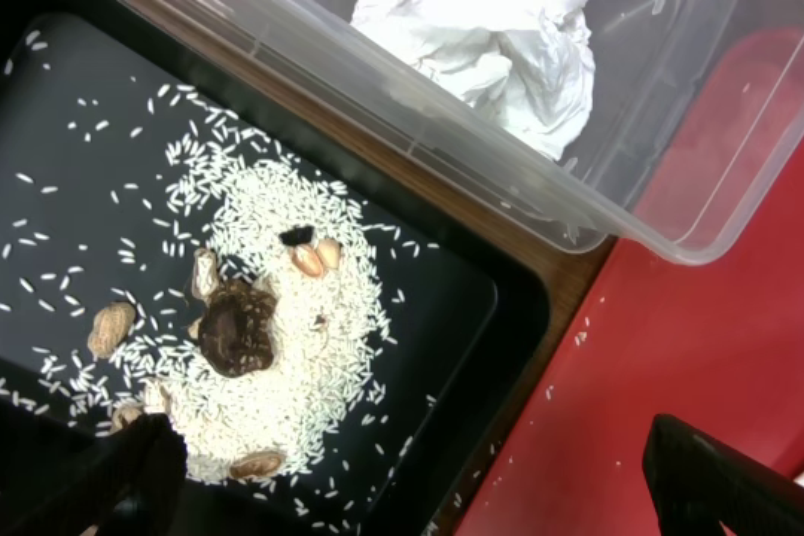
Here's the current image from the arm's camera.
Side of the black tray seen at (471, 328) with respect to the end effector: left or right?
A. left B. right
B. right
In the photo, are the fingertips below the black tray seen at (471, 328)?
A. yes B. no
A. yes
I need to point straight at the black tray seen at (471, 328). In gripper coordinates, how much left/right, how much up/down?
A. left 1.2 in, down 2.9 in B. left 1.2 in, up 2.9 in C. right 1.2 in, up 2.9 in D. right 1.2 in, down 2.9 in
D. right 1.2 in, down 2.9 in
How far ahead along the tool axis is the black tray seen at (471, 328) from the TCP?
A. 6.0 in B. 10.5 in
A. 6.0 in
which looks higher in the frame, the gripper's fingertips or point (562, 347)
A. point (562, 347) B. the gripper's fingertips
A. point (562, 347)
